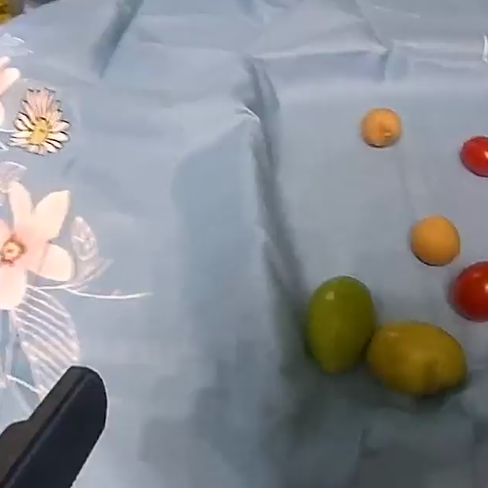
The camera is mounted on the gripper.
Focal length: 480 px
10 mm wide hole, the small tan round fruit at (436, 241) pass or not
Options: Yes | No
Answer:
No
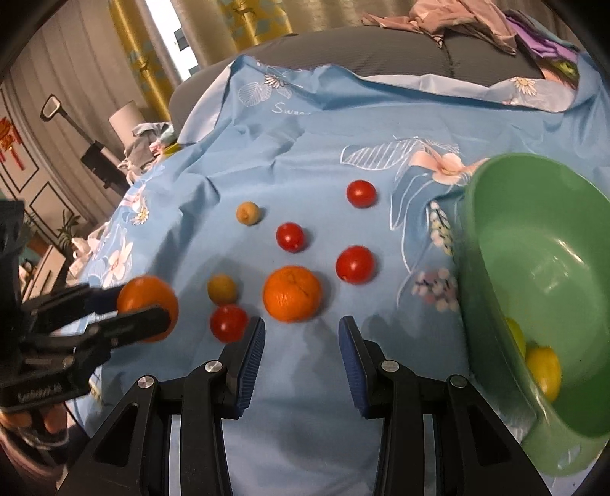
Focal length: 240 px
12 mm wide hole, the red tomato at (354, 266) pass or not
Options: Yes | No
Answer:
No
